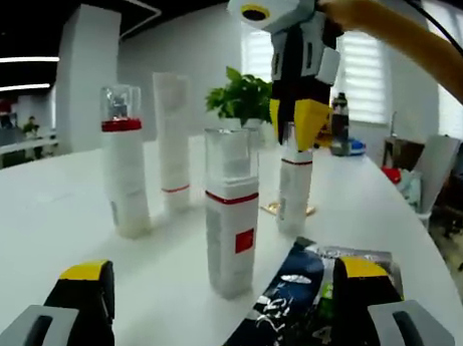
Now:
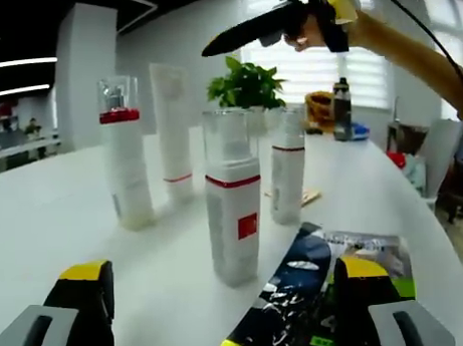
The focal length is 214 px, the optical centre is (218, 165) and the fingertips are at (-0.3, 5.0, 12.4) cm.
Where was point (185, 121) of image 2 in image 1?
[185, 131]
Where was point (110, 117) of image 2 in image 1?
[113, 126]
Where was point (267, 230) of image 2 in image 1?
[263, 244]
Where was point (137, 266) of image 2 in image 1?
[132, 274]
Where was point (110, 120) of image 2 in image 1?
[113, 129]
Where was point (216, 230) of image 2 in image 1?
[214, 243]
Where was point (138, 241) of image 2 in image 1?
[134, 249]
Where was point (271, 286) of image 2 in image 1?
[265, 298]
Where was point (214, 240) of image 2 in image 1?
[211, 252]
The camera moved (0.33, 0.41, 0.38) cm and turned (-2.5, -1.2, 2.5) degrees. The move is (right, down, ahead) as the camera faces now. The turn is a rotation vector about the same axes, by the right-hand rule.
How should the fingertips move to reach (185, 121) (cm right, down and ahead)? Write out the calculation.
Match in image 1: (185, 131)
Lens distortion: small
Without the rotation = (185, 131) rotated by (2.5, 1.2, -2.5) degrees = (188, 123)
Shift in x = 188 - 185 = 3 px, too small to triangulate
Depth ≈ 27.7 cm
Right of the camera ≈ -4.4 cm
Down from the camera ≈ -5.9 cm
Offset = (right, down, depth) - fingertips = (-4.4, -5.9, 27.7) - (-0.3, 5.0, 12.4) = (-4.1, -10.9, 15.3) cm
Would the fingertips close on that exact spot? no
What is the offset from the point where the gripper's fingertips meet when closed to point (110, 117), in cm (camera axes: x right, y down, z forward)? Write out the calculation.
Match in image 1: (113, 126)
Lens distortion: too large to triangulate
Depth ≈ 18.7 cm
Right of the camera ≈ -10.6 cm
Down from the camera ≈ -4.7 cm
Offset = (right, down, depth) - fingertips = (-10.6, -4.7, 18.7) - (-0.3, 5.0, 12.4) = (-10.3, -9.7, 6.3) cm
Would the fingertips close on that exact spot? no
